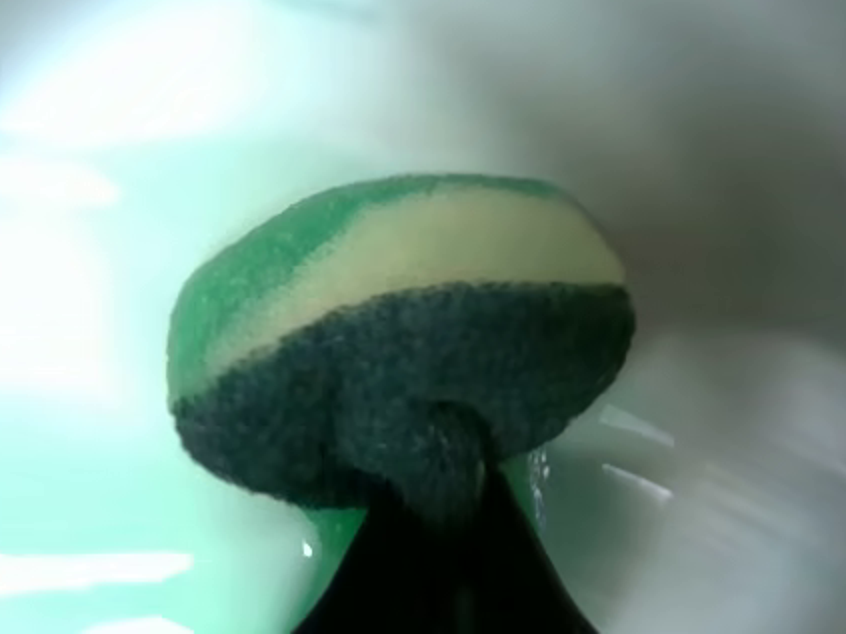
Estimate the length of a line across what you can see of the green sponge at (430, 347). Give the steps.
Real size ≈ 6.6 cm
Edges: (169, 347), (627, 347)
Apparent size = 627 - 169 = 458 px
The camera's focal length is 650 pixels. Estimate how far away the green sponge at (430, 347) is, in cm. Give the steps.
Depth = focal length · real size / apparent size = 650 · 6.6 / 458 = 9.4 cm
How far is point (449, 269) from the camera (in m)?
0.09
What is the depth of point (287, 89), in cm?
8.7
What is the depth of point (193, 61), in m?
0.09
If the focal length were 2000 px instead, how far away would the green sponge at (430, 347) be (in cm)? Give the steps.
Depth = focal length · real size / apparent size = 2000 · 6.6 / 458 = 28.8 cm
